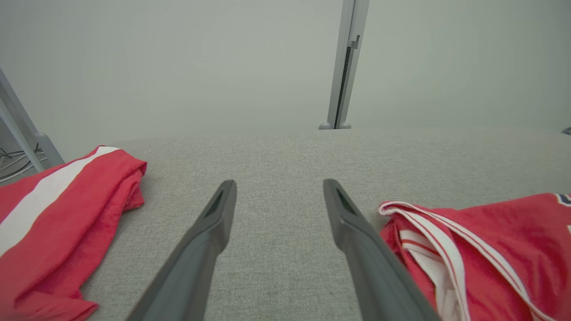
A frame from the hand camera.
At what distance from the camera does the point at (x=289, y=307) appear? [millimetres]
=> 161 mm
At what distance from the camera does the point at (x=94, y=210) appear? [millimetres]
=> 199 mm
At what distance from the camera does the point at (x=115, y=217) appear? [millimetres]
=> 209 mm
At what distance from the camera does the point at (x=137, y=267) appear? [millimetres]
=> 186 mm
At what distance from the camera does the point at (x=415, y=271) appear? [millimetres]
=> 154 mm
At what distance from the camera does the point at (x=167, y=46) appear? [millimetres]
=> 584 mm
